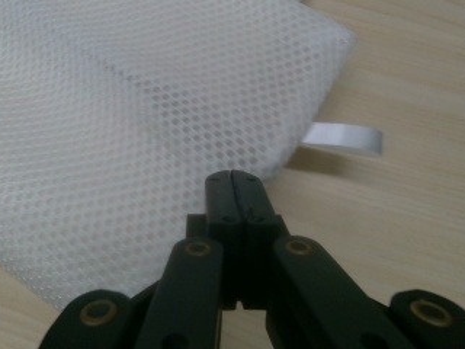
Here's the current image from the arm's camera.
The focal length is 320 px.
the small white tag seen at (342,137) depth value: 6 in
